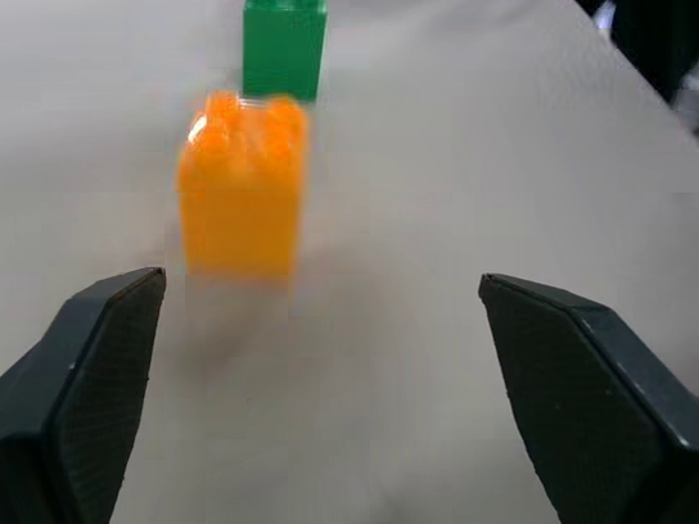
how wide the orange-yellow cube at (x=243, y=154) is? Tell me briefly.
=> About 3.3 cm.
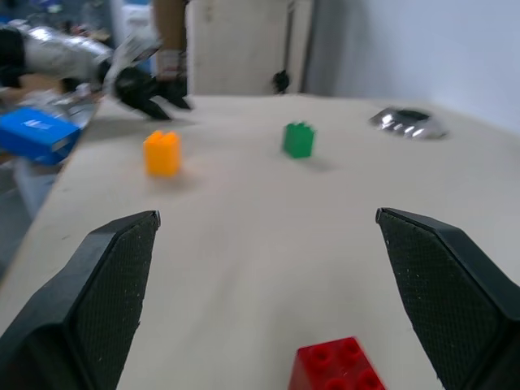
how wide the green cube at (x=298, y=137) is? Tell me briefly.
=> About 4.3 cm.
